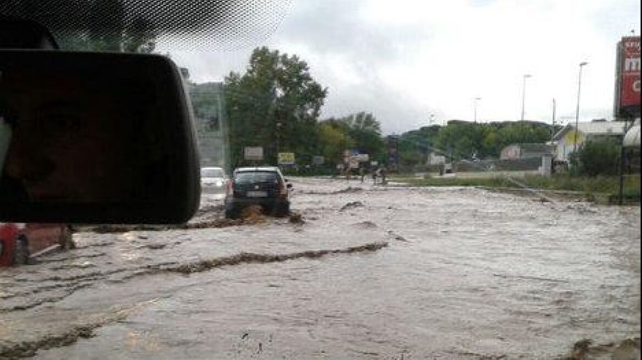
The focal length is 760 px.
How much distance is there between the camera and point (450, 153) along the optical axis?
493 cm

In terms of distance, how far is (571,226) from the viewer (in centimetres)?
632

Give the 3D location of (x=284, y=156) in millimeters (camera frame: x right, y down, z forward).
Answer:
(-185, -120, 3893)

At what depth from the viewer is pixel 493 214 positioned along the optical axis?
11.1m

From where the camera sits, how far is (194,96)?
7.57 ft

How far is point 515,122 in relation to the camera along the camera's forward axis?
2.79m

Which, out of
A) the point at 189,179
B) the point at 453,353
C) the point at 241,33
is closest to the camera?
the point at 189,179

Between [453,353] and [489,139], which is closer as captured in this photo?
[489,139]

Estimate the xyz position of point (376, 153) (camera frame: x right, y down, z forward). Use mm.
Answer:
(296, -142, 4027)

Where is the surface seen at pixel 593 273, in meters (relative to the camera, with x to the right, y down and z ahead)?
(1.73, 0.60, 4.82)

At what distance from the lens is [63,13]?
2.34m

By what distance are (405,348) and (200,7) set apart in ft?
16.2

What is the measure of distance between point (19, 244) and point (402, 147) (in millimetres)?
6933

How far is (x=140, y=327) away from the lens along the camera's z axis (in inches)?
289

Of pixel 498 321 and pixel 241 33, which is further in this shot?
pixel 498 321

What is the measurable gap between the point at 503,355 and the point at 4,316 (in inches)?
207

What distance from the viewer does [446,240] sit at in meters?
14.4

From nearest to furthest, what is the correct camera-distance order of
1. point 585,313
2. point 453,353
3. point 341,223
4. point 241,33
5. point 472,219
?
point 241,33 → point 585,313 → point 453,353 → point 472,219 → point 341,223

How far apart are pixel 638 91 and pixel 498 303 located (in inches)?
252

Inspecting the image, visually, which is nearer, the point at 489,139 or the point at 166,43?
the point at 166,43

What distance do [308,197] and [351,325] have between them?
776 cm

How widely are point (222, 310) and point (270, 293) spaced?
1.40 metres

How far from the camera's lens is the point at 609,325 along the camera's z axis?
3383mm
